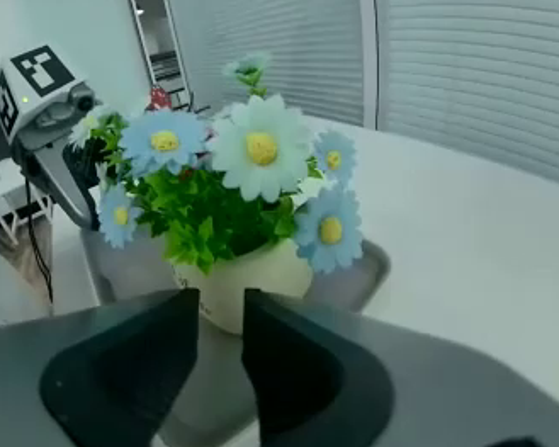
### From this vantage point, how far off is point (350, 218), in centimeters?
11.9 cm

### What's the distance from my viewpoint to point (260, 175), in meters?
0.087 m

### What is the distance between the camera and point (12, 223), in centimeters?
151.3 cm

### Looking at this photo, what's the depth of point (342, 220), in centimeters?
11.7 cm

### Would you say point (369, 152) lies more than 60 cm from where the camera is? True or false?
false

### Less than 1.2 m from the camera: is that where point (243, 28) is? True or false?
true

